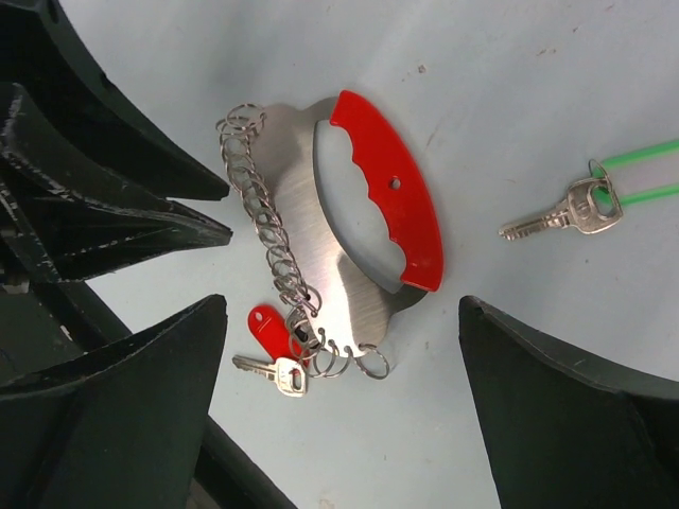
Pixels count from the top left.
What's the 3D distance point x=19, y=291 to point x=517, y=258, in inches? Roughly 9.0 in.
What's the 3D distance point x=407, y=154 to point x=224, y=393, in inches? Roughly 7.4 in.
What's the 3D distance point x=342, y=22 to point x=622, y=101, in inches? Roughly 5.8 in.
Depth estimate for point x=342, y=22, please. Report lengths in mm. Estimated at 229 mm.
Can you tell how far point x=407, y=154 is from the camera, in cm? Depth: 21.8 cm.
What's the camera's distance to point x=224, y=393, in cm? It's roughly 26.9 cm from the lens.
